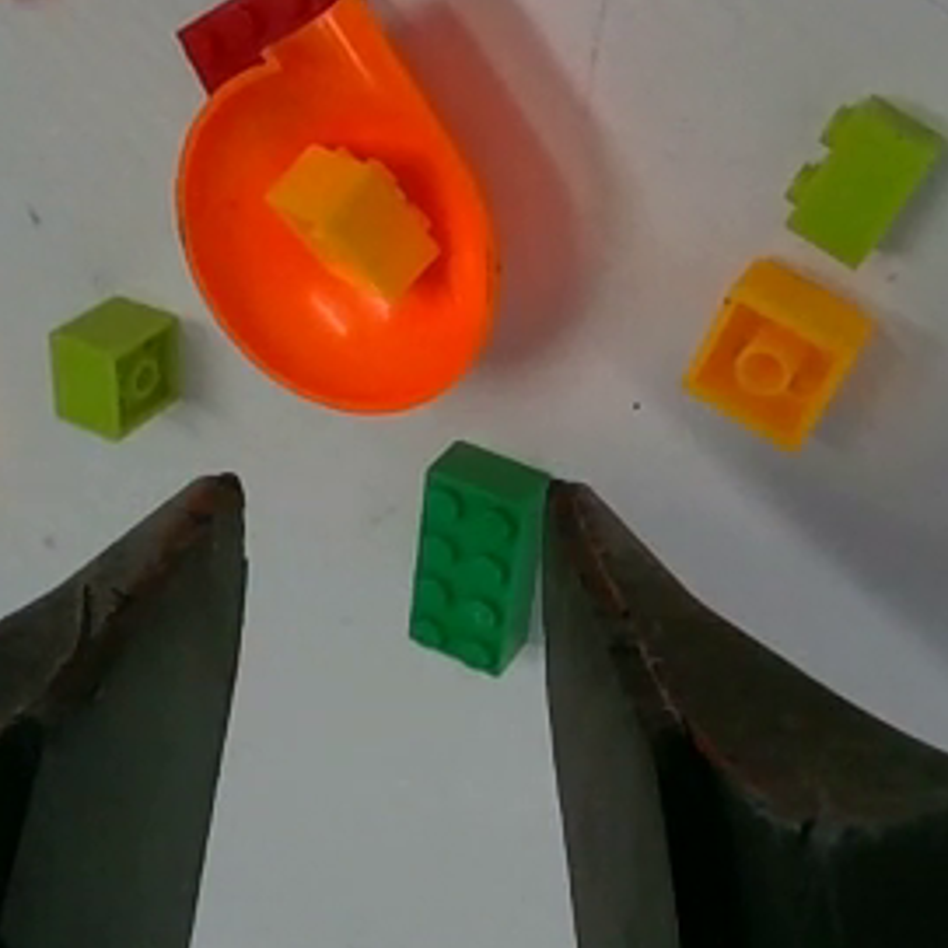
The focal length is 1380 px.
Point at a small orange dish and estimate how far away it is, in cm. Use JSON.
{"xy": [302, 327], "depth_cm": 18.5}
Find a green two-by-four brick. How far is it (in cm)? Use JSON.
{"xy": [477, 557], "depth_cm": 19.5}
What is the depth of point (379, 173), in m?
0.170
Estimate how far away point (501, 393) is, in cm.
19.4
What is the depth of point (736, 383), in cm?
16.4
